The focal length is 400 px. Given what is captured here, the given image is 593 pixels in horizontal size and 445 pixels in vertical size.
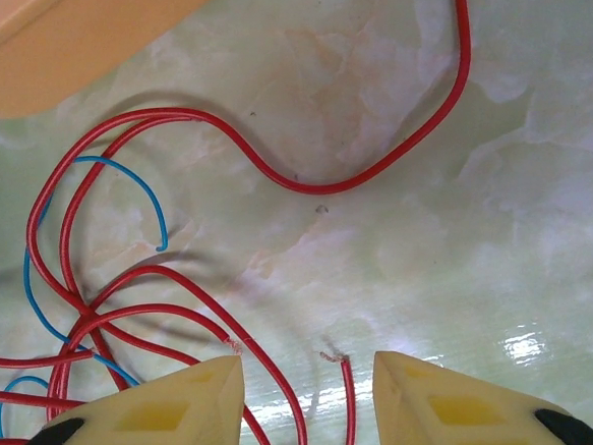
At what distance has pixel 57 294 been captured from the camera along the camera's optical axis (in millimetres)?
167

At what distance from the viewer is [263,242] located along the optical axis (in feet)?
0.484

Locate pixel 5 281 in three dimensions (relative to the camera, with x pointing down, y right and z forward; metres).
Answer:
(0.025, -0.125, 0.170)

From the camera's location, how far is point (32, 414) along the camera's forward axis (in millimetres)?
178

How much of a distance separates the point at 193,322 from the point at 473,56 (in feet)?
0.455

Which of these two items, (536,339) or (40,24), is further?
(536,339)

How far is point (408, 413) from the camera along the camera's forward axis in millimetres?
66

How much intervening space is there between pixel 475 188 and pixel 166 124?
11.3 cm

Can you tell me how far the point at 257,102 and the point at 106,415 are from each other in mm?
107

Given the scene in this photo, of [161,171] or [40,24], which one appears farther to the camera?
[161,171]

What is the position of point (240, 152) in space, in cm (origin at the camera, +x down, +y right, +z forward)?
(-2.6, -2.0, 14.4)

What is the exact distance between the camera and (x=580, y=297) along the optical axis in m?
0.131

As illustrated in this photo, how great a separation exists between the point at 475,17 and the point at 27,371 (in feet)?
0.738

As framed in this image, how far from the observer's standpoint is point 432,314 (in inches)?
5.54

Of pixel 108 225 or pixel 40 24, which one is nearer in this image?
pixel 40 24

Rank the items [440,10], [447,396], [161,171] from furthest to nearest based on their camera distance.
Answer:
[161,171] > [440,10] > [447,396]

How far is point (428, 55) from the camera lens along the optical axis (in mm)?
128

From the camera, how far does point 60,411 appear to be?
0.563 ft

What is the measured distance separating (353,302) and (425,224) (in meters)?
0.038

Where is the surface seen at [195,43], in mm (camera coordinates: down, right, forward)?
(-64, -36, 141)

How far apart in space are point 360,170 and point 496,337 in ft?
0.248

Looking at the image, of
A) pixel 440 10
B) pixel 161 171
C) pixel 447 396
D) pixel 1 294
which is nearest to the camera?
pixel 447 396

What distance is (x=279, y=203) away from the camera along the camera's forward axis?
0.144m
